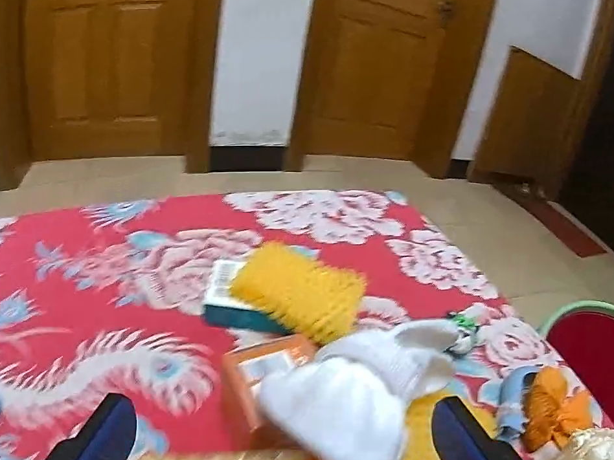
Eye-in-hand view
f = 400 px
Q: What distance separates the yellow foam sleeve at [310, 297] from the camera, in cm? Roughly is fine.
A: 25 cm or so.
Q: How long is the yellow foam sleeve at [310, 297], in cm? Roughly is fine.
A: Around 8 cm, longest side.
